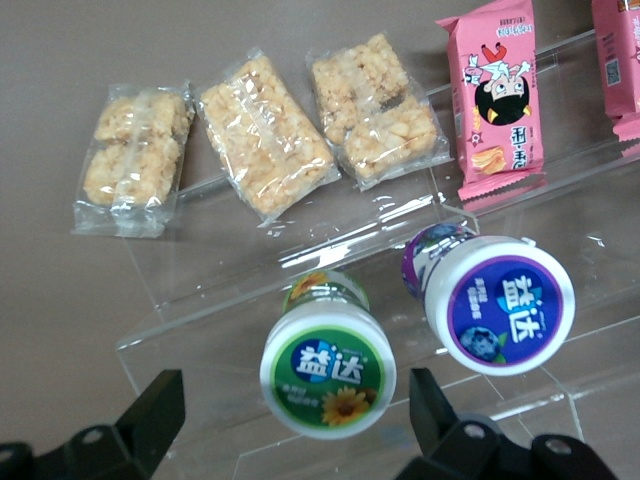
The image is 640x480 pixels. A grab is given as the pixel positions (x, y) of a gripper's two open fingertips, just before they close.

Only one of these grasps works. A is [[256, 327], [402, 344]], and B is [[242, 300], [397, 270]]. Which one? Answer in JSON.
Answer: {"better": "A", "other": "slips"}

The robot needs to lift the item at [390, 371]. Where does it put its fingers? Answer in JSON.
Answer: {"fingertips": [[248, 346], [408, 347]]}

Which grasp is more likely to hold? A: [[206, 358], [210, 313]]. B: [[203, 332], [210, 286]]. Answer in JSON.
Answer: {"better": "B", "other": "finger_hits_object"}

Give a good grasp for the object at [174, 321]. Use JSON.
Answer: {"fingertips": [[192, 295], [205, 325]]}

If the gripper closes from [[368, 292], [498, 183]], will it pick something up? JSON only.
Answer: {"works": false, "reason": "slips"}

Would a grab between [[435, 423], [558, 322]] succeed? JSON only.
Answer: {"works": false, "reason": "slips"}

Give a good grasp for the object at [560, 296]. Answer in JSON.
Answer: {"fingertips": [[427, 356], [529, 219]]}

